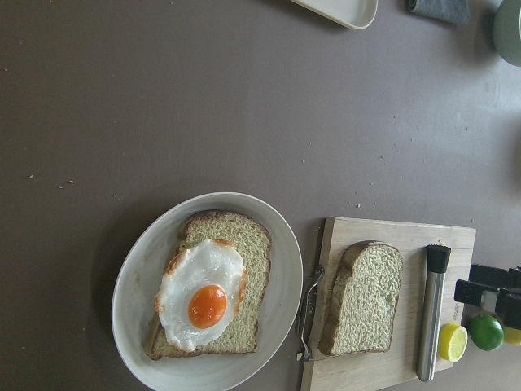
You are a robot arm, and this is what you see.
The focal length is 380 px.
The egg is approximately 88 mm in width.
